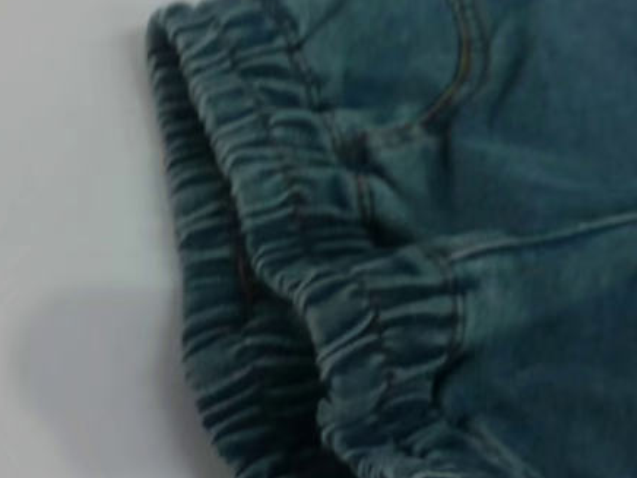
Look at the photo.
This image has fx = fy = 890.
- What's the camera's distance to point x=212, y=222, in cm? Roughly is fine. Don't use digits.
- twenty-six centimetres
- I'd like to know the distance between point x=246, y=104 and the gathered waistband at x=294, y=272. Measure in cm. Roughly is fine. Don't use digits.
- six centimetres
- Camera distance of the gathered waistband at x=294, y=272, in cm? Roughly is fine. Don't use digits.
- twenty-four centimetres
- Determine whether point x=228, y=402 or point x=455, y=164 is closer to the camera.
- point x=228, y=402
